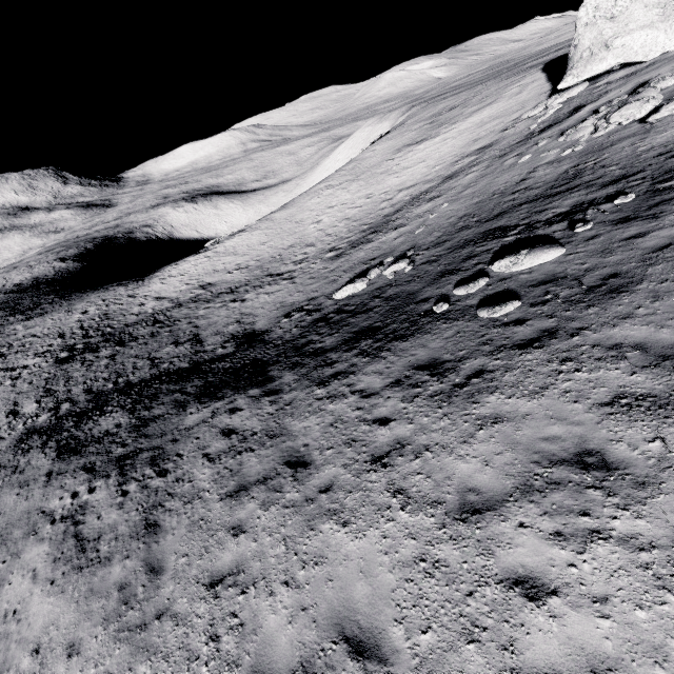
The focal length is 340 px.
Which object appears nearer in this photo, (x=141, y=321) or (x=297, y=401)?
(x=297, y=401)

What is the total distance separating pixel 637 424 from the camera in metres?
5.14

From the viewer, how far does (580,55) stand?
75.8 feet

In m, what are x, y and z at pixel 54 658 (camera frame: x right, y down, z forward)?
(-6.17, 7.02, 7.36)

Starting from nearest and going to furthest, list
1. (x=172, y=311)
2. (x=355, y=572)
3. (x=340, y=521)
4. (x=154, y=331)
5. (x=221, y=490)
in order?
(x=355, y=572), (x=340, y=521), (x=221, y=490), (x=154, y=331), (x=172, y=311)

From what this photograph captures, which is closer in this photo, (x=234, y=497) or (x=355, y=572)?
(x=355, y=572)

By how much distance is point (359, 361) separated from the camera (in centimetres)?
1096

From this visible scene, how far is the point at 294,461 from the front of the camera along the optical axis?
8602mm

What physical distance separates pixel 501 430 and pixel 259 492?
577 centimetres

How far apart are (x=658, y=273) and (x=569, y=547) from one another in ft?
21.2

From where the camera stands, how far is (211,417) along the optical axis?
13.2 metres

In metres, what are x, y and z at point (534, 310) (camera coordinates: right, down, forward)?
(4.99, -0.68, 8.52)

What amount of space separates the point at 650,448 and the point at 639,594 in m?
1.97

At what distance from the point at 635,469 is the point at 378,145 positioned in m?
53.1

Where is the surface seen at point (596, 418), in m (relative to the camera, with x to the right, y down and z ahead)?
(4.25, 1.34, 5.52)

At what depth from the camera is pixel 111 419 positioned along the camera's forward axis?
699 inches

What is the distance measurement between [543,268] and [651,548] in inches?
309

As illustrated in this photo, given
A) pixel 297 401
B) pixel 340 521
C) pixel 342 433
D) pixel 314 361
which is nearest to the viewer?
pixel 340 521

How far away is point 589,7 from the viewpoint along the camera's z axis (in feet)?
74.2

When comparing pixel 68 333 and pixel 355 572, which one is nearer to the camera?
pixel 355 572

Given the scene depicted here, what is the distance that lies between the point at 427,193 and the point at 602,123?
39.1 feet

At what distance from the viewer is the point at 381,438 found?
7645 millimetres

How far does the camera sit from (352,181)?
4272 centimetres
